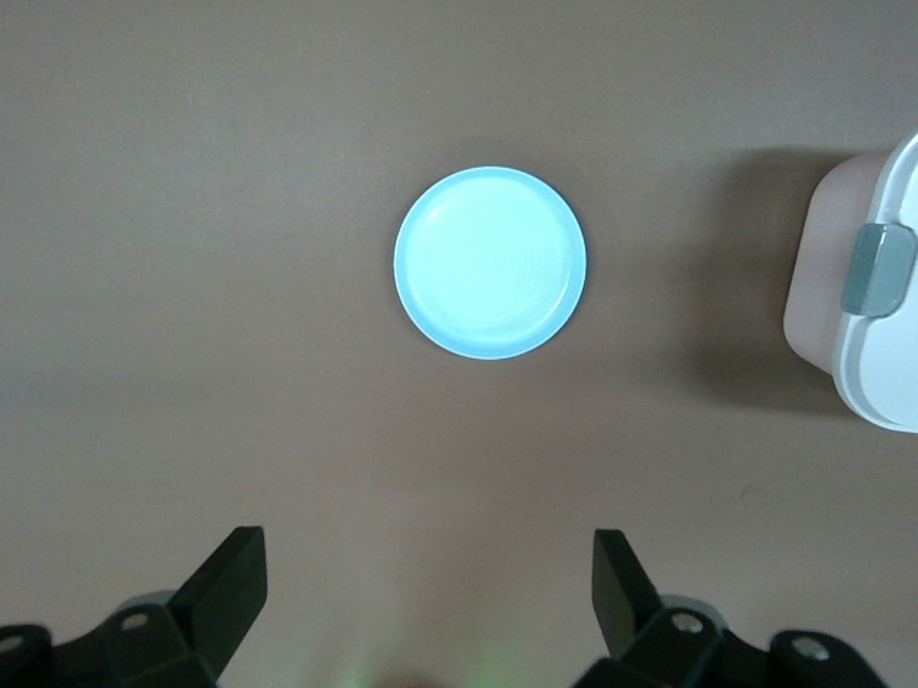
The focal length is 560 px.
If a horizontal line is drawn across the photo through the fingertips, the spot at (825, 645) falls below it.
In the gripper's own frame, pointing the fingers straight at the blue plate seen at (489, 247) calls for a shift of 0.035 m to the right and 0.129 m up.
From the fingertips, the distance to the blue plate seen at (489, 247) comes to 0.413 m.
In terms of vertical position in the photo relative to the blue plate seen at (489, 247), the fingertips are further down.
